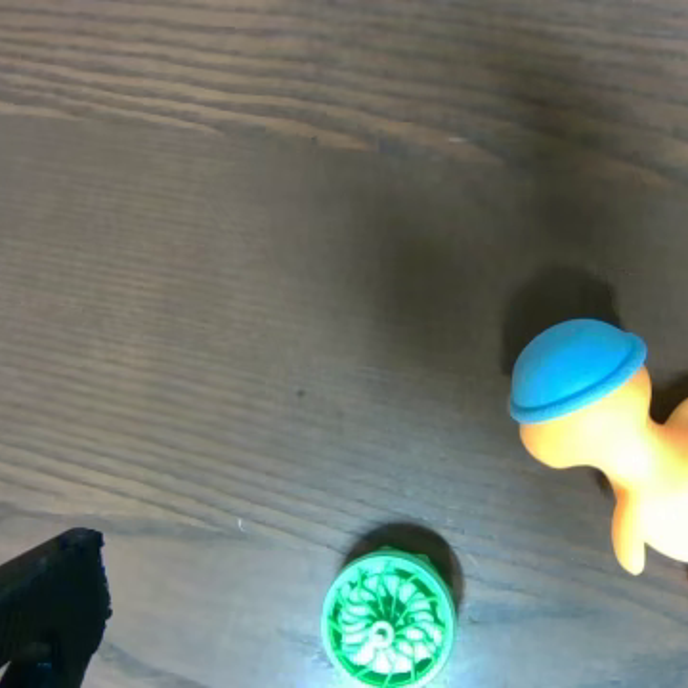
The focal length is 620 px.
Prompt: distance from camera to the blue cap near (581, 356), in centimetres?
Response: 21.4 cm

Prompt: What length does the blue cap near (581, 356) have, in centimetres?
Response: 4.7 cm

